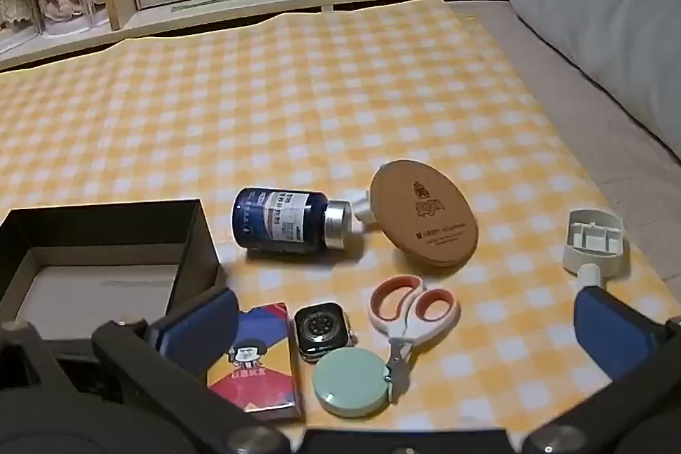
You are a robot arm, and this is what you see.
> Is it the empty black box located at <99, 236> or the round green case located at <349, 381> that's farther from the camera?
empty black box
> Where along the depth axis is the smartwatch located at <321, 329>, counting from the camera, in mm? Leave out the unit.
347
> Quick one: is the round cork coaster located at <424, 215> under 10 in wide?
yes
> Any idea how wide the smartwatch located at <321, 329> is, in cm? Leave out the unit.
3.8
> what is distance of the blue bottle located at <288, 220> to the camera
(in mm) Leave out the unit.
395
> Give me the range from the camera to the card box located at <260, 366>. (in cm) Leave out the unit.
31.2
